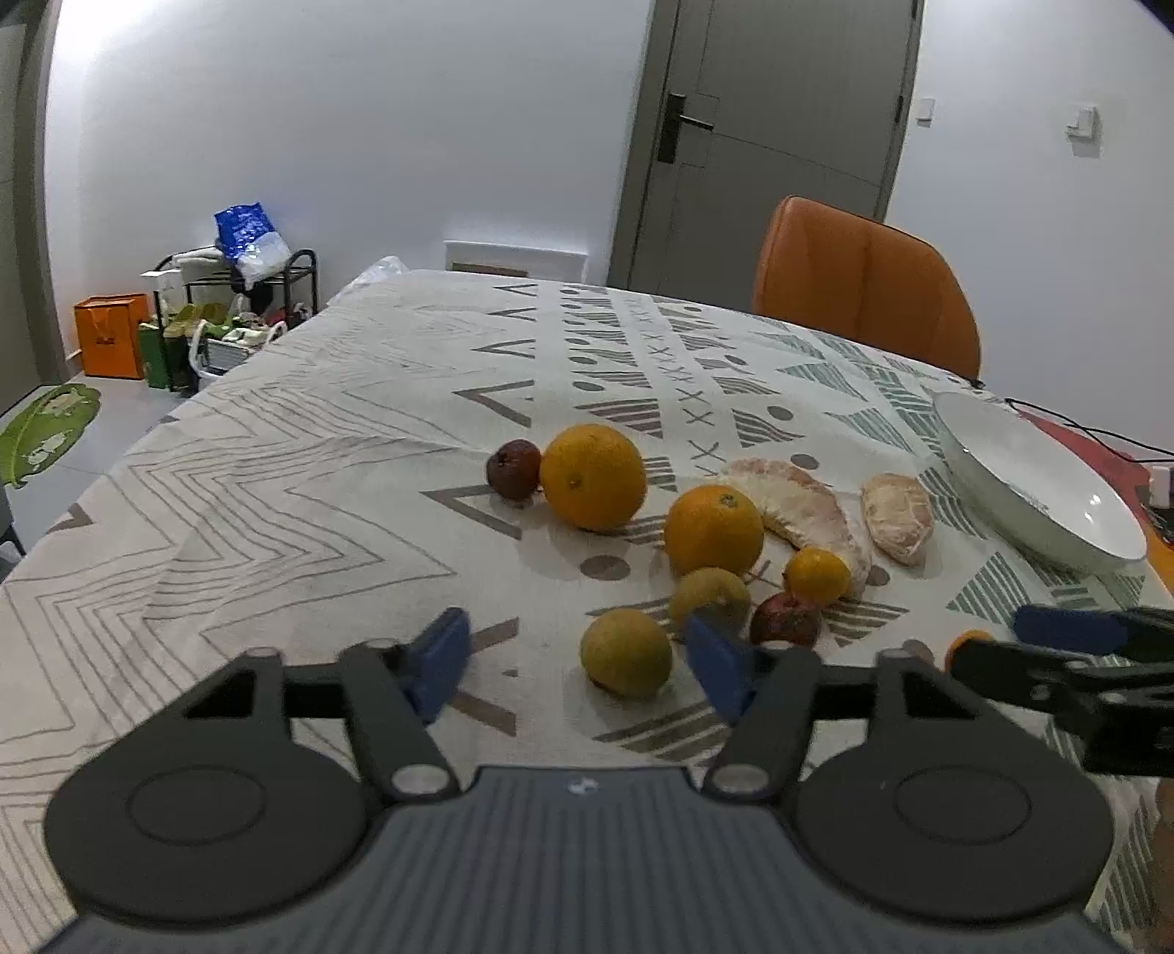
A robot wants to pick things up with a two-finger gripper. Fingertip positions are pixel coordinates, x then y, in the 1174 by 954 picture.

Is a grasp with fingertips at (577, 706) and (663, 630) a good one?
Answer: Yes

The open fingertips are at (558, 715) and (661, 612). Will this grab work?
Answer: Yes

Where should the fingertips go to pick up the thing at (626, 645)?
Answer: [[534, 699], [696, 633]]

